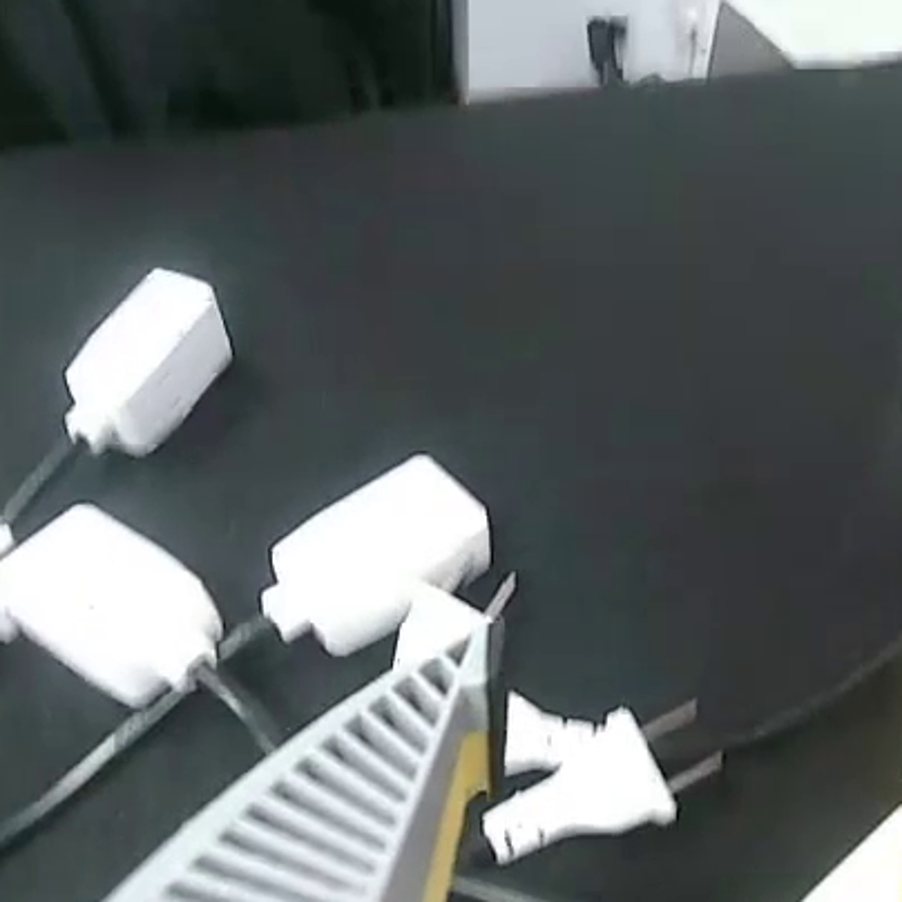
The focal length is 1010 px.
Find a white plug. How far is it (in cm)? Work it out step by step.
Location: (137, 378)
Edges: (79, 439), (213, 296)
Size in pixels = √((213 - 79)² + (439 - 296)²) = 196 px
Physical size ≈ 5.6 cm
Distance = focal length × physical size / size in pixels = 1010 × 5.6 / 196 = 28.9 cm
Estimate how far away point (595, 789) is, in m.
0.222
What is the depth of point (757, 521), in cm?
28.5
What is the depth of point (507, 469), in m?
0.293
